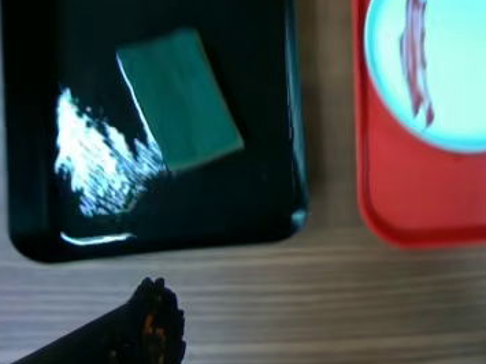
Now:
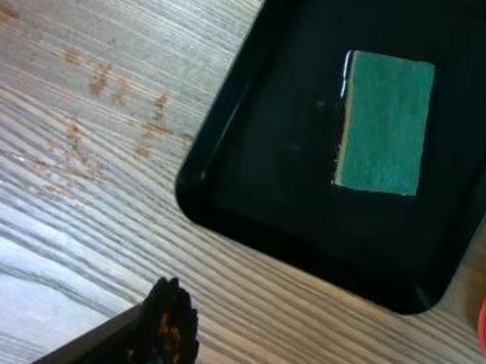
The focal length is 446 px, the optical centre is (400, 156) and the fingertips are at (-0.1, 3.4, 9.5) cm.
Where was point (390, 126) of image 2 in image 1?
[185, 97]
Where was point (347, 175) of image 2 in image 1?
[170, 159]
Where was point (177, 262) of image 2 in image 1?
[71, 316]
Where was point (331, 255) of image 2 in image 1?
[208, 233]
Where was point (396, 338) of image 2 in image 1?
[308, 272]
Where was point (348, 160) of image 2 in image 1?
[164, 147]
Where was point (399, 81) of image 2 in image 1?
[169, 56]
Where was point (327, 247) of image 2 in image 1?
[200, 229]
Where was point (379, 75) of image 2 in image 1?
[150, 61]
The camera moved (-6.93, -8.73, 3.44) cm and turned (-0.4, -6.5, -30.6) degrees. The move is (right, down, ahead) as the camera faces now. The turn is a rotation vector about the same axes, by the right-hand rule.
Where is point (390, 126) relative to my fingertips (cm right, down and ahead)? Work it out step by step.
In image 1: (185, 97)
Lens distortion: small
Corrected for the turn = (185, 97) rotated by (0.4, 6.5, 30.6) degrees = (299, 12)
Parallax in y = 12 - 126 = -114 px
Pixels from centre = 12 - 156 = -144 px
Depth = (focal length * move down - pixels from centre * move ahead) / parallax = (446 * (-8.73) - (-144) * 3.44) / (-114) = (-3893.58 - (-495.36)) / (-114) = -3398.22 / (-114) = 29.8 cm
Right of the camera = (x - centre x) * depth / focal length = (390 - 400) * 29.8 / 446 = -0.7 cm
Down from the camera = (y - centre y) * depth / focal length = (126 - 156) * 29.8 / 446 = -2.0 cm
From the fingertips = (right, down, depth) - fingertips = (-0.7, -2.0, 29.8) - (-0.1, 3.4, 9.5) = (-0.6, -5.4, 20.3) cm
Between the fingers? no
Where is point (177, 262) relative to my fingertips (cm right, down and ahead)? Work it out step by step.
In image 1: (71, 316)
Lens distortion: small
Corrected for the turn = (71, 316) rotated by (0.4, 6.5, 30.6) degrees = (111, 138)
Parallax in y = 138 - 262 = -124 px
Pixels from centre = 138 - 156 = -18 px
Depth = (focal length * move down - pixels from centre * move ahead) / parallax = (446 * (-8.73) - (-18) * 3.44) / (-124) = (-3893.58 - (-61.92)) / (-124) = -3831.66 / (-124) = 30.9 cm
Right of the camera ≈ -15.6 cm
Down from the camera ≈ 7.4 cm
From the fingertips = (right, down, depth) - fingertips = (-15.6, 7.4, 30.9) - (-0.1, 3.4, 9.5) = (-15.5, 4.0, 21.4) cm
Between the fingers? no
